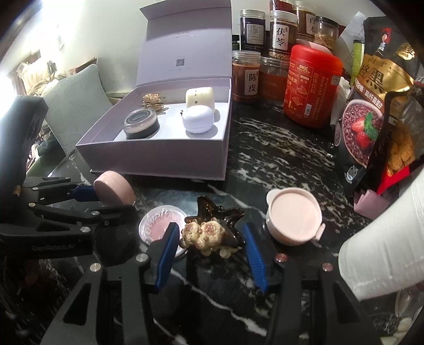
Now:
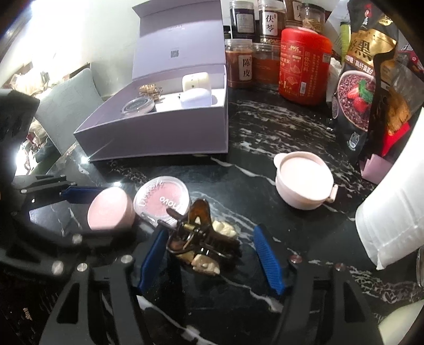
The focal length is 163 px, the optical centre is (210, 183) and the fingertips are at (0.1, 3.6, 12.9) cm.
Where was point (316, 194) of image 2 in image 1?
[301, 234]
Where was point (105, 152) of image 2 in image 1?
[106, 167]
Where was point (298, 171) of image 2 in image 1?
[288, 210]
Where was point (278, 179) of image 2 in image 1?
[268, 215]
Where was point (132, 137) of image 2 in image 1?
[133, 158]
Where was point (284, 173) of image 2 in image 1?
[274, 211]
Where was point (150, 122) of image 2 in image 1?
[151, 147]
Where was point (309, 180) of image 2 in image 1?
[298, 219]
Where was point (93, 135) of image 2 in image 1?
[95, 150]
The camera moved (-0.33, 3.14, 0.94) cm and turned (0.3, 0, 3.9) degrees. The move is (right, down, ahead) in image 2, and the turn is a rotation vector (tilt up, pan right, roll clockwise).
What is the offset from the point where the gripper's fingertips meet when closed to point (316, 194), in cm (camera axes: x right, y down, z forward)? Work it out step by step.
Match in image 1: (301, 234)
Lens distortion: too large to triangulate
Depth ≈ 11.6 cm
Right of the camera ≈ 8.8 cm
Down from the camera ≈ 0.9 cm
From the fingertips = (right, down, depth) - fingertips = (8.8, 0.9, 11.6) - (0.1, 3.6, 12.9) = (8.7, -2.7, -1.3) cm
Between the fingers? no
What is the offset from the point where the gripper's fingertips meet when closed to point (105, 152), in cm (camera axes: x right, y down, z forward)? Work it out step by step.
Match in image 1: (106, 167)
Lens distortion: too large to triangulate
Depth ≈ 19.8 cm
Right of the camera ≈ -15.2 cm
Down from the camera ≈ -4.5 cm
From the fingertips = (right, down, depth) - fingertips = (-15.2, -4.5, 19.8) - (0.1, 3.6, 12.9) = (-15.3, -8.1, 6.9) cm
Between the fingers? no
